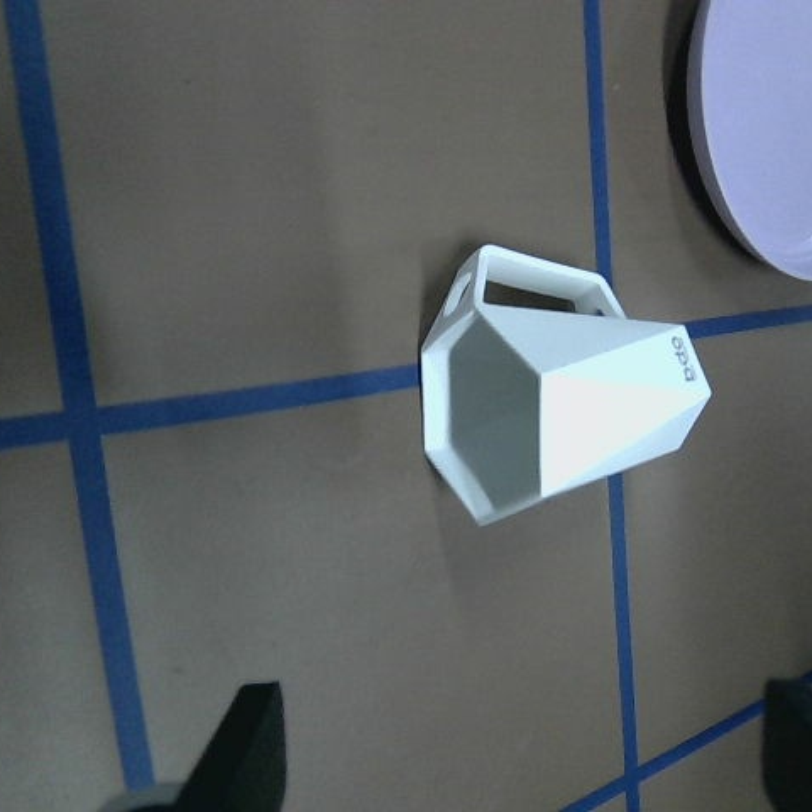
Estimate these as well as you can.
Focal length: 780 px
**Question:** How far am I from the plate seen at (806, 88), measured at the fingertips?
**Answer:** approx. 41.7 centimeters

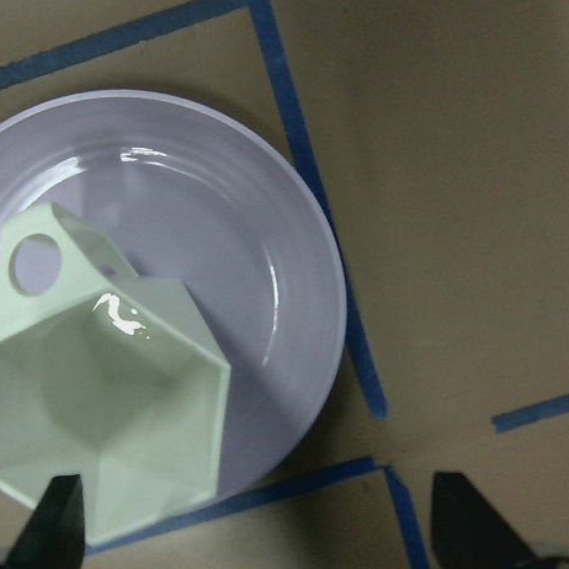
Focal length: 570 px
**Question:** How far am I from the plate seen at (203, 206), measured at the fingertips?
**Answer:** approx. 14.2 centimeters

